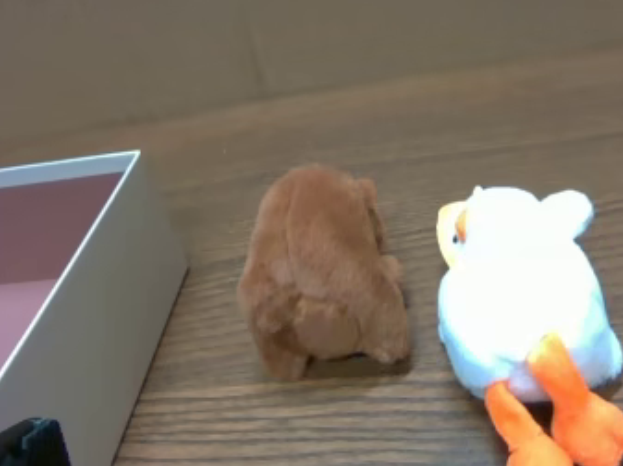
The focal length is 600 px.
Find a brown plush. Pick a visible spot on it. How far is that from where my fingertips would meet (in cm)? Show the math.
Where the fingertips would meet: pixel (340, 454), depth ≈ 9.5 cm
Brown plush: pixel (320, 300), depth ≈ 27.9 cm
Ahead = object depth - fingertip depth = 27.9 - 9.5 = 18.4 cm
Right of the fingertips ≈ -1.0 cm
Down from the fingertips ≈ -0.4 cm
Total distance = √(ahead² + right² + down²) = √(18.4² + (-1.0)² + (-0.4)²) = 18.4 cm
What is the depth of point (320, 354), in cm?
30.4
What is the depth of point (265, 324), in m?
0.287
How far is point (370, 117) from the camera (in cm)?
54.7
